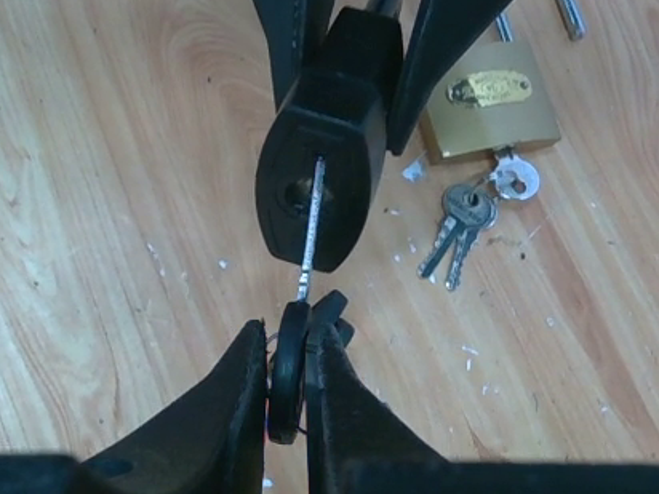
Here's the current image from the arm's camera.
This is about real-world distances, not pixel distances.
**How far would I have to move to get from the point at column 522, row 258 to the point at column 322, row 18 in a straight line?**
approx. 14.7 centimeters

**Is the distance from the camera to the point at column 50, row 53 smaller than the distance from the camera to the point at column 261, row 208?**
no

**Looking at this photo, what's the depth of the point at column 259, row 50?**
approx. 27.3 centimeters

